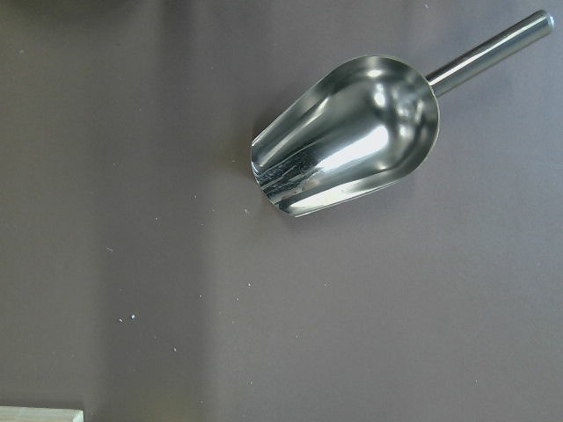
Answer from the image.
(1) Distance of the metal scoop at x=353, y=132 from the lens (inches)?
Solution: 12.5 inches
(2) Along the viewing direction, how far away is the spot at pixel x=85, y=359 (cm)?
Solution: 34.7 centimeters
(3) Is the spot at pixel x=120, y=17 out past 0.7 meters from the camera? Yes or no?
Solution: no
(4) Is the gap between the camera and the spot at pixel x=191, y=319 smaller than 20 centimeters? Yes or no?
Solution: no
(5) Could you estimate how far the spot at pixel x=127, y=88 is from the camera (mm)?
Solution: 333 millimeters
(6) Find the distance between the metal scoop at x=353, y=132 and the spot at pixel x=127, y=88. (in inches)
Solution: 7.3 inches
